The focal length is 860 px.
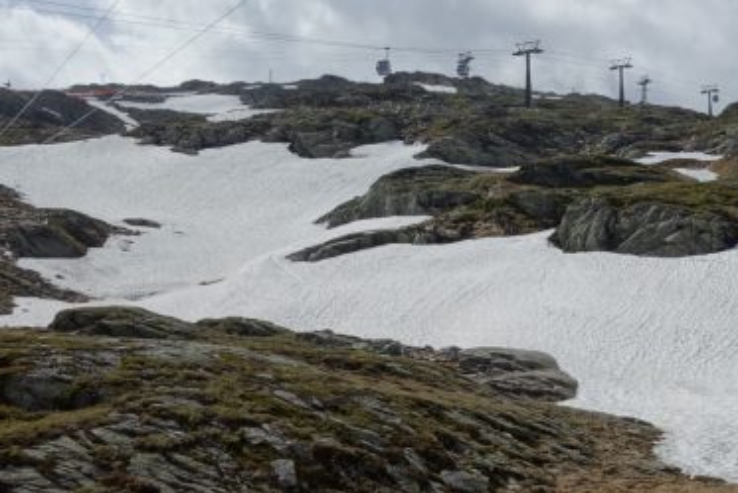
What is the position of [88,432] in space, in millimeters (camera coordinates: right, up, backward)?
(-9309, -6315, -29795)

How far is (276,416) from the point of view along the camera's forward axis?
33.9m

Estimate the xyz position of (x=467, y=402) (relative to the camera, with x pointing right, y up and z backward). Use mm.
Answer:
(5074, -8002, -43066)

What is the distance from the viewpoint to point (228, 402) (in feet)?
113

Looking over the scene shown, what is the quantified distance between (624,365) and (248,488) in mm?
37770

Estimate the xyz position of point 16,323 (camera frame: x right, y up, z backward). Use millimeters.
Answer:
(-28235, -6517, -73603)

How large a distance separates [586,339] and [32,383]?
41759mm

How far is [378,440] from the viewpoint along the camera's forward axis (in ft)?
111

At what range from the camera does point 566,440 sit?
4053 cm

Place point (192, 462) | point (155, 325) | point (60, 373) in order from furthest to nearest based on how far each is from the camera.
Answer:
1. point (155, 325)
2. point (60, 373)
3. point (192, 462)

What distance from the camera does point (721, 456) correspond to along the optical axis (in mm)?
40326

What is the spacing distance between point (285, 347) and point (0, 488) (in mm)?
26496

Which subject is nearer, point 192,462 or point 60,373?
point 192,462

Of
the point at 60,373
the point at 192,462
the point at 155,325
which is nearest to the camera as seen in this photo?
the point at 192,462

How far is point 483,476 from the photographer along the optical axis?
1322 inches

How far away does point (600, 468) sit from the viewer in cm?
3696

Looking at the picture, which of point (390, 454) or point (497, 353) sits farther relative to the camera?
point (497, 353)

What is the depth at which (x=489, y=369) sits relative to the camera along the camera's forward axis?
192 ft

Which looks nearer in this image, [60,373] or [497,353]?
[60,373]

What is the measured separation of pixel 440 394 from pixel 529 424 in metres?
5.41

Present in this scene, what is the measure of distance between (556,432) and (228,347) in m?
17.8

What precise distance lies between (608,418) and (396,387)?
12493mm

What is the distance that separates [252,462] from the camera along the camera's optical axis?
3010 cm
